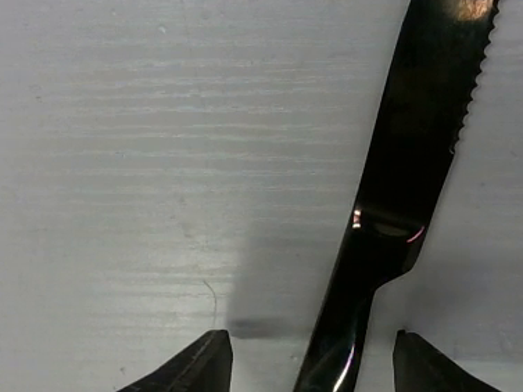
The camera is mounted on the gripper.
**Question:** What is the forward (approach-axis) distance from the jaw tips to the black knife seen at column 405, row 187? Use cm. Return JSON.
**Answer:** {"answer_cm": 2}

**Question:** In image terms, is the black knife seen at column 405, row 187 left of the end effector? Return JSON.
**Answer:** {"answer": false}

